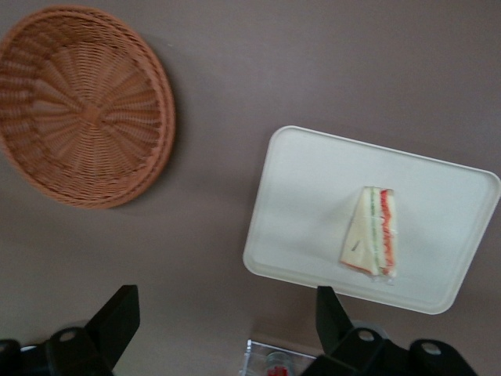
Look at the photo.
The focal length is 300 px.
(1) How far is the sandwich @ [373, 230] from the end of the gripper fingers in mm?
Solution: It's 386 millimetres.
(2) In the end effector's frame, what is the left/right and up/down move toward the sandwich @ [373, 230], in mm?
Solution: It's 208 millimetres to the right and 64 millimetres down in the gripper's frame.
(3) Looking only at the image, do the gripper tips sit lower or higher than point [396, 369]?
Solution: The gripper tips are higher in the image.
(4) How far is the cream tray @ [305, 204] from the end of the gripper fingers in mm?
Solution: It's 366 millimetres.
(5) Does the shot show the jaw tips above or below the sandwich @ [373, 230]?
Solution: The jaw tips appear below the sandwich @ [373, 230] in the shot.
